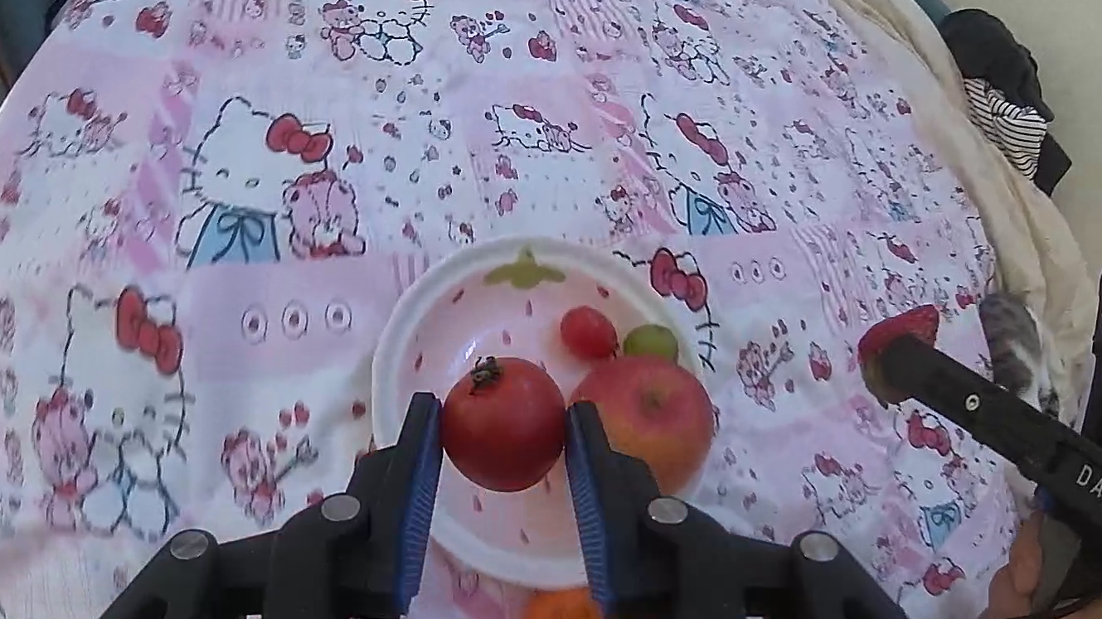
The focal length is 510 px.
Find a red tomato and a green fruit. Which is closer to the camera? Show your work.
Red tomato: at (505, 412), depth ≈ 11.1 cm
Green fruit: at (652, 340), depth ≈ 29.1 cm
Comparison: 11.1 < 29.1
Answer: red tomato
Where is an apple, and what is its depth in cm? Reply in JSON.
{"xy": [657, 412], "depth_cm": 22.8}
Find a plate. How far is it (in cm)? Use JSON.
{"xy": [500, 296], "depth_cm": 30.4}
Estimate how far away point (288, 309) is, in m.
0.250
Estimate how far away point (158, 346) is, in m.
0.213
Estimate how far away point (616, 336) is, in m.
0.302
